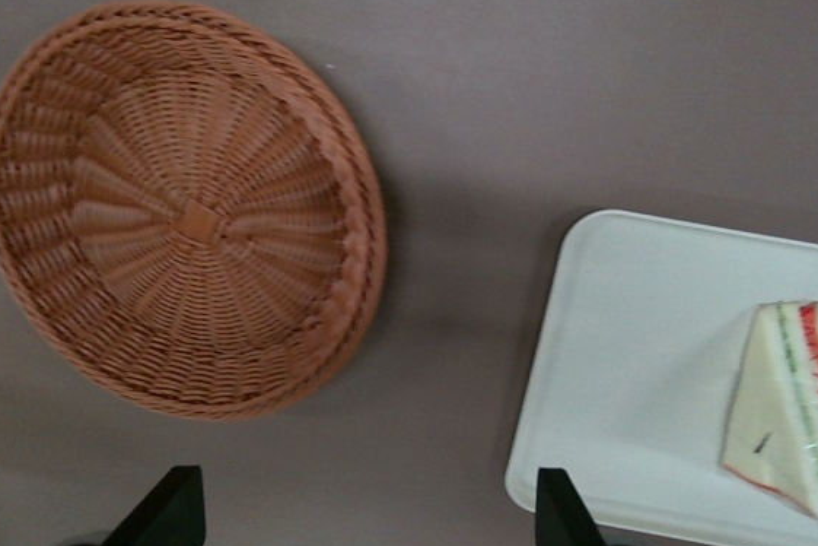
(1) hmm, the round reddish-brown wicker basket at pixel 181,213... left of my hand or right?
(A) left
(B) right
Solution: A
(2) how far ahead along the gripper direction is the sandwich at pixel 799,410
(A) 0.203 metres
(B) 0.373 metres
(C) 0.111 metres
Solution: A
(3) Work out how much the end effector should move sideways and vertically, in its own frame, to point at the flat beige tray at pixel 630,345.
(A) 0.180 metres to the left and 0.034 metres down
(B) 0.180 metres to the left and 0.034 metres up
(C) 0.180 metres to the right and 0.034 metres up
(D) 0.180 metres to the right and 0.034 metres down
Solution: D
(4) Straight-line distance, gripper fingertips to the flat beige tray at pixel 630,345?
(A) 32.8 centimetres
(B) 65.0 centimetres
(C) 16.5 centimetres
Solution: A
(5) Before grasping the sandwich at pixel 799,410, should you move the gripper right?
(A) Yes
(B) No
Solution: A
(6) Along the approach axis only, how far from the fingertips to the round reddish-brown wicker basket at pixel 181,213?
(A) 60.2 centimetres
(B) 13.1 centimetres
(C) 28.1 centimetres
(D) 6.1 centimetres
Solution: C
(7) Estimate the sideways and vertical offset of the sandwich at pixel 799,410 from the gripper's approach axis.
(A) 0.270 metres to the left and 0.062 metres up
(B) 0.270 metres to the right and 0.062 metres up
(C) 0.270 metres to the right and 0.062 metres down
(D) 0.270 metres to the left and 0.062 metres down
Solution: C
